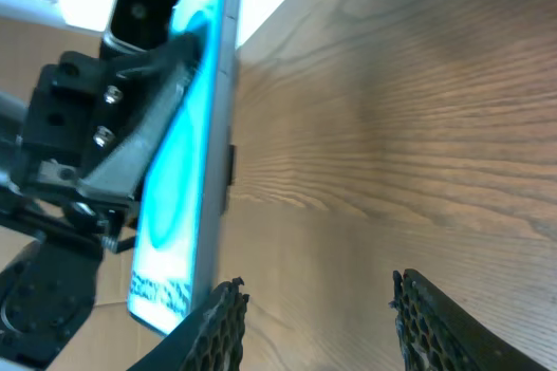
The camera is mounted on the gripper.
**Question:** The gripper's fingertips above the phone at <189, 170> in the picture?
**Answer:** No.

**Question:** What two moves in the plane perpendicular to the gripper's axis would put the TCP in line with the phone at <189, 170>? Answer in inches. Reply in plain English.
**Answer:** To center the phone at <189, 170> on the tool axis, the gripper moves 1.5 inches to the left and 1.1 inches up.

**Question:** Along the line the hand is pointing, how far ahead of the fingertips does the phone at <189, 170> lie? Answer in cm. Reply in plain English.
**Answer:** The approach depth from the fingertips to the phone at <189, 170> is about 3.0 centimetres.

